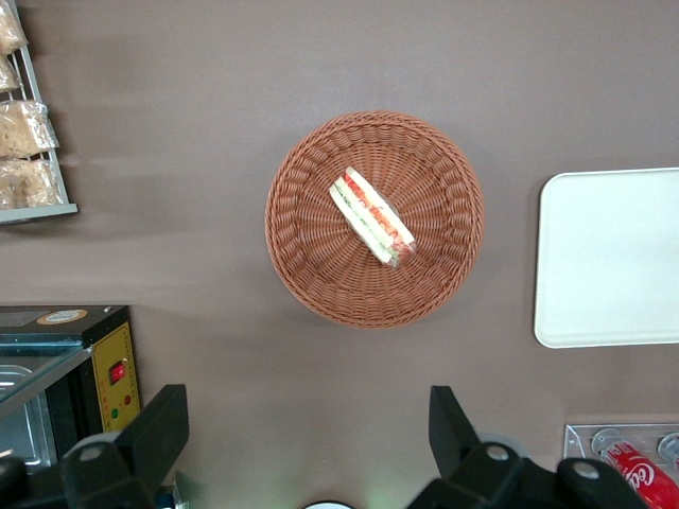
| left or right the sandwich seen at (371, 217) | right |
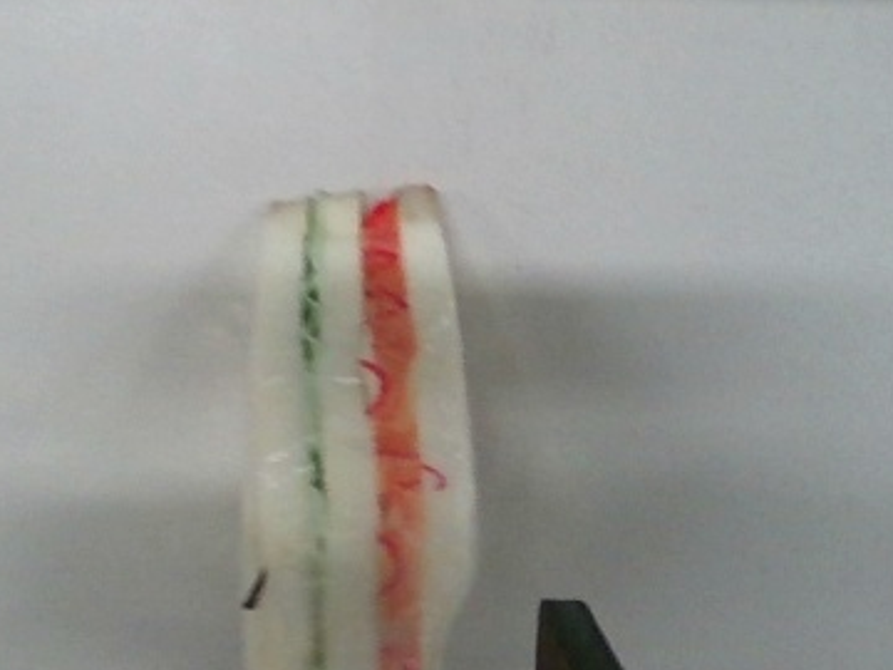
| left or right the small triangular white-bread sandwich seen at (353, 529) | right |
